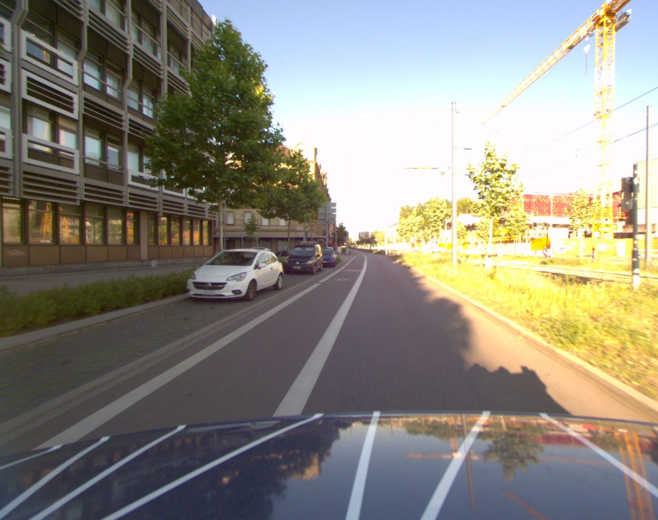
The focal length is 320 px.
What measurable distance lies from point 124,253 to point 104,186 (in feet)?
14.1

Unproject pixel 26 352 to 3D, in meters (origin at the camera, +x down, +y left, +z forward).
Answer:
(1.40, 4.53, 5.81)

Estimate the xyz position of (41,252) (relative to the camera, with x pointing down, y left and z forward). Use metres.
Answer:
(-0.35, 12.28, 16.37)

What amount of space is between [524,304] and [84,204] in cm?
2031

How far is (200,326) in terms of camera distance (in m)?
7.51

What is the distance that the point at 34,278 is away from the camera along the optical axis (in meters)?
16.2

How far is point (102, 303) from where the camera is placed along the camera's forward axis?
8.08 meters

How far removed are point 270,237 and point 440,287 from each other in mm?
47832

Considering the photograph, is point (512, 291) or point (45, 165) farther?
point (45, 165)

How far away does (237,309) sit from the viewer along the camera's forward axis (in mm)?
9237

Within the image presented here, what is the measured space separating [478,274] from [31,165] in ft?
63.2

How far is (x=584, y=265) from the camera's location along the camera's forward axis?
20.9m

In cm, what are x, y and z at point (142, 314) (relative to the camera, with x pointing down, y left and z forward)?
(125, 423, 843)

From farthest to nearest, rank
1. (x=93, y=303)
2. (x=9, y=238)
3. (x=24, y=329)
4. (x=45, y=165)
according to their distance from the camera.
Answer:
(x=9, y=238) → (x=45, y=165) → (x=93, y=303) → (x=24, y=329)

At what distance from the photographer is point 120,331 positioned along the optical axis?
23.5ft

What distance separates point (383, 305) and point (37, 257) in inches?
618

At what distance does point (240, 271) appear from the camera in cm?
980

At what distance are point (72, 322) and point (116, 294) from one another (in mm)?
929

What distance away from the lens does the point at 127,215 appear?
837 inches

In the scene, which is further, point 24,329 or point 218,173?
point 218,173

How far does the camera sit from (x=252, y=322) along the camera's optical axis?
25.6 feet

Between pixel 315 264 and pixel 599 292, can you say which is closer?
pixel 599 292

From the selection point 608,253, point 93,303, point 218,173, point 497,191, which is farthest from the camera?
point 608,253
